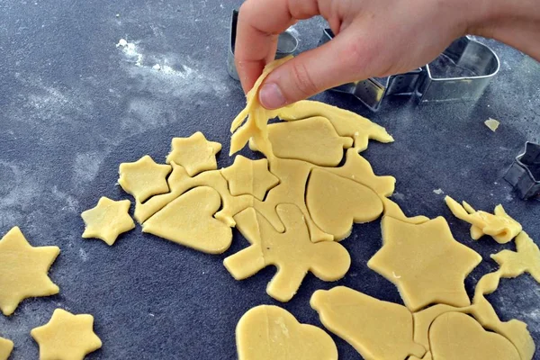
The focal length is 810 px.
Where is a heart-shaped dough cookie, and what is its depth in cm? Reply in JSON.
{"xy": [193, 221], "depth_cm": 44.1}
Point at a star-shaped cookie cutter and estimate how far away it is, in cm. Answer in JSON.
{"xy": [526, 172], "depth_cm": 47.8}
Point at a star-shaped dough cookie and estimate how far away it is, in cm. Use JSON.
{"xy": [424, 262], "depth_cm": 43.9}
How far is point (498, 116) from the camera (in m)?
0.533
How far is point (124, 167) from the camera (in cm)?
45.9
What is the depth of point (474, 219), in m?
0.460
